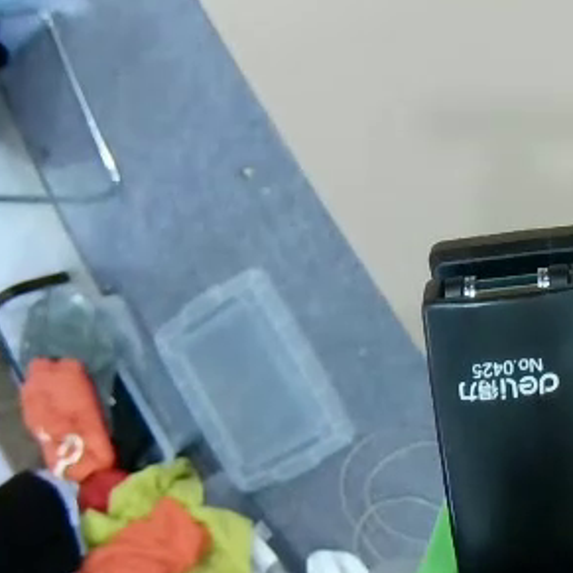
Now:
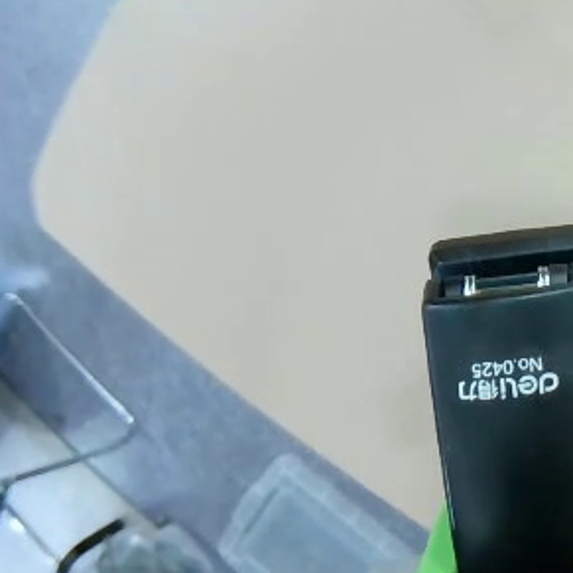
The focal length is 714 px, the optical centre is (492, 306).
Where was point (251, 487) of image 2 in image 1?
[210, 288]
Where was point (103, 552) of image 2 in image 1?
[39, 300]
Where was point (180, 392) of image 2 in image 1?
[177, 169]
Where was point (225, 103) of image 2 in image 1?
out of view
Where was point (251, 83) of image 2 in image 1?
out of view
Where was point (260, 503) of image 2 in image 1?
[214, 307]
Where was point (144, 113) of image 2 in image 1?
out of view
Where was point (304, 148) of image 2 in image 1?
out of view
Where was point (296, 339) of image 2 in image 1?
[417, 168]
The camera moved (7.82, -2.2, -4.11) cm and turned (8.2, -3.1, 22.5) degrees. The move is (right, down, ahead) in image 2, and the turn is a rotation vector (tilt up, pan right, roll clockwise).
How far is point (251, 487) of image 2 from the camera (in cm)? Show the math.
In image 1: (210, 288)
Lens distortion: too large to triangulate
Depth by eye ≈ 139.5 cm
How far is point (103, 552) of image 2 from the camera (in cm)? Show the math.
In image 1: (39, 300)
Lens distortion: too large to triangulate
Depth by eye ≈ 134.6 cm
